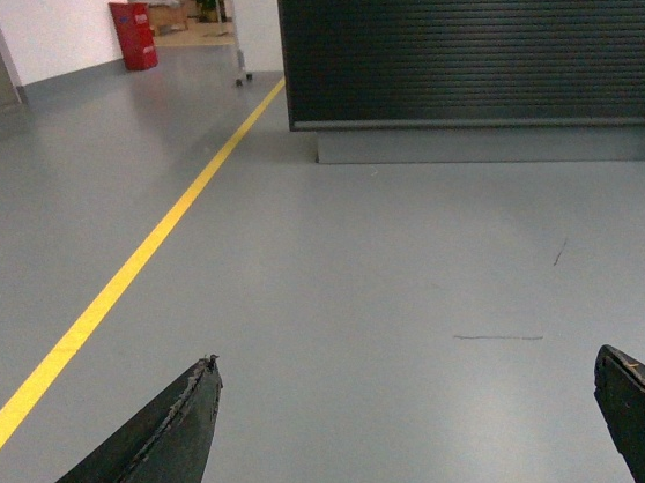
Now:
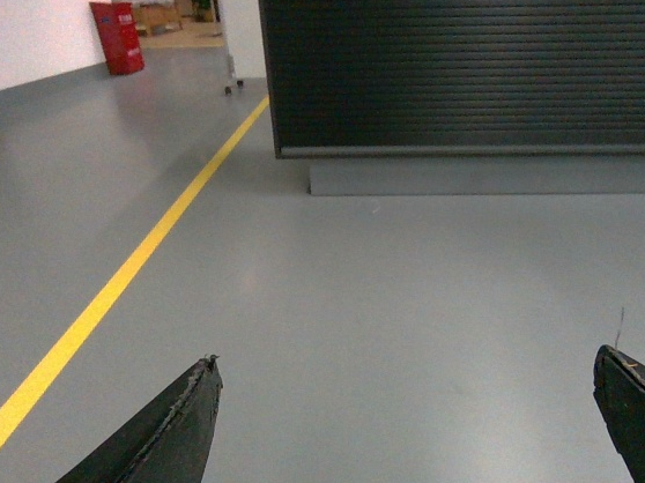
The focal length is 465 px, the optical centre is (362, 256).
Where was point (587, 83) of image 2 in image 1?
[553, 65]
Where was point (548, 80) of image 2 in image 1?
[520, 62]
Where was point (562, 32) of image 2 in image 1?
[530, 22]
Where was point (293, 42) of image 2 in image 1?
[306, 31]
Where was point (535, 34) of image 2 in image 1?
[508, 23]
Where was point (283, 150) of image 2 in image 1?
[296, 124]
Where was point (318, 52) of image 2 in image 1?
[327, 39]
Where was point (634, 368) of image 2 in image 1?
on the gripper
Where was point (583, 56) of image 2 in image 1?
[548, 41]
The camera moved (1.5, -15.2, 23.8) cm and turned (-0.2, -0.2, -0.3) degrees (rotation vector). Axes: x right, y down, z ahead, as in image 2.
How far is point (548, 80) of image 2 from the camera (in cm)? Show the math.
In image 1: (520, 62)
Lens distortion: small
Without the rotation = (520, 62) rotated by (0.2, 0.2, 0.3) degrees = (523, 61)
Disparity in x = 523 - 548 = -25 px
Pixels from centre = 523 - 362 = 161 px
Depth = (focal length * move right - pixels from centre * move ahead) / disparity = (465 * 1.5 - 161 * 23.8) / (-25) = (697.5 - 3831.8) / (-25) = -3134.3 / (-25) = 125.4 cm
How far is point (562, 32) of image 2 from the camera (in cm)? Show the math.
In image 1: (530, 22)
Lens distortion: small
Without the rotation = (530, 22) rotated by (0.2, 0.2, 0.3) degrees = (533, 21)
Disparity in x = 533 - 562 = -29 px
Pixels from centre = 533 - 362 = 171 px
Depth = (focal length * move right - pixels from centre * move ahead) / disparity = (465 * 1.5 - 171 * 23.8) / (-29) = (697.5 - 4069.8) / (-29) = -3372.3 / (-29) = 116.3 cm
